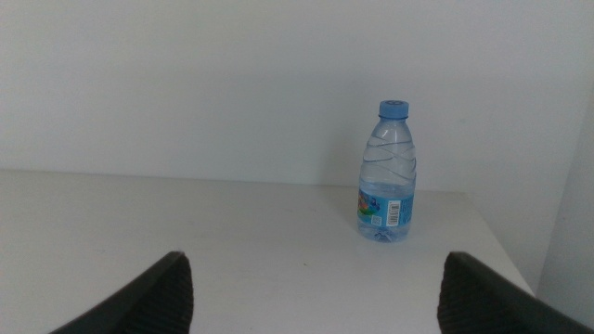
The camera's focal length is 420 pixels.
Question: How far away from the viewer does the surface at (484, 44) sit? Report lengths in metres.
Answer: 0.567 m.

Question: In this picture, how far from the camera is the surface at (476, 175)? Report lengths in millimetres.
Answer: 638 mm.

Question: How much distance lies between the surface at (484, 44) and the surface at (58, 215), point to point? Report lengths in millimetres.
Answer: ~607 mm

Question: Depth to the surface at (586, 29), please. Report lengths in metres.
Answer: The camera is 0.547 m from the surface at (586, 29).

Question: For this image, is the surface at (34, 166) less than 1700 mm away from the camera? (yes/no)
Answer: yes

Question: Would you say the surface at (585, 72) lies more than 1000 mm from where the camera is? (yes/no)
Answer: no

